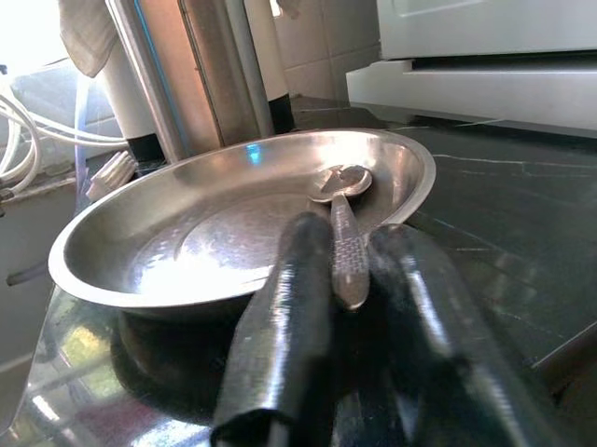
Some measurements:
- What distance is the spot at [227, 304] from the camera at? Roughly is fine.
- 0.12 m
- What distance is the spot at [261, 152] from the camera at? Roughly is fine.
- 0.28 m
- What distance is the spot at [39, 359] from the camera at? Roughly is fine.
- 0.16 m
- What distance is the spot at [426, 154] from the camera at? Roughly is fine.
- 0.18 m
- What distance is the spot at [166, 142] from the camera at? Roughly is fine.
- 0.34 m
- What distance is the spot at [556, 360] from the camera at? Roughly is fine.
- 0.12 m
